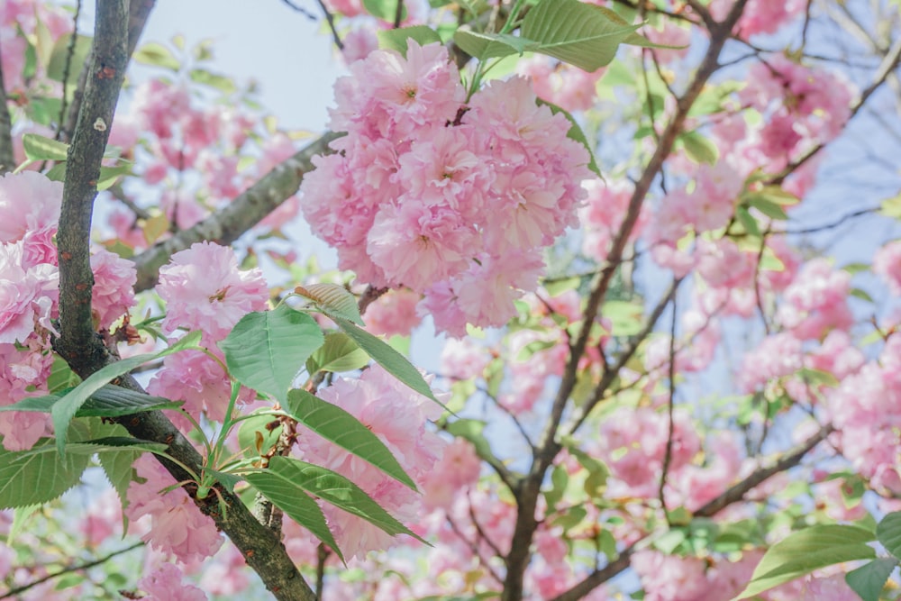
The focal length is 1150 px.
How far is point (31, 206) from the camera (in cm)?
54.6
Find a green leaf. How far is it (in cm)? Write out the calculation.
Location: (101, 380)
Opposite edges: (54, 420), (198, 332)
Span in the image = √((198 − 54)² + (420 − 332)²) = 169 px
Actual span ≈ 6.4 cm
Depth = focal length × actual span / span in the image = 1150 × 6.4 / 169 = 43.6 cm
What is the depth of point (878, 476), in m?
1.064
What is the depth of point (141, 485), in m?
0.557
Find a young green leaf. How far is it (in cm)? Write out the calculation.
Location: (337, 493)
Opposite edges: (272, 459), (423, 541)
Span in the image = √((423 − 272)² + (541 − 459)²) = 172 px
Actual span ≈ 7.5 cm
Depth = focal length × actual span / span in the image = 1150 × 7.5 / 172 = 50.1 cm
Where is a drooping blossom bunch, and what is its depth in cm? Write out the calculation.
Location: (442, 184)
Opposite edges: (337, 89), (540, 270)
Span in the image = √((540 − 337)² + (270 − 89)²) = 272 px
Actual span ≈ 14.1 cm
Depth = focal length × actual span / span in the image = 1150 × 14.1 / 272 = 59.6 cm
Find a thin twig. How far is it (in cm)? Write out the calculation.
Location: (669, 408)
Opposite edges: (668, 523), (677, 280)
Span in the image = √((677 − 668)² + (523 − 280)²) = 243 px
Actual span ≈ 21.5 cm
Depth = focal length × actual span / span in the image = 1150 × 21.5 / 243 = 101.7 cm
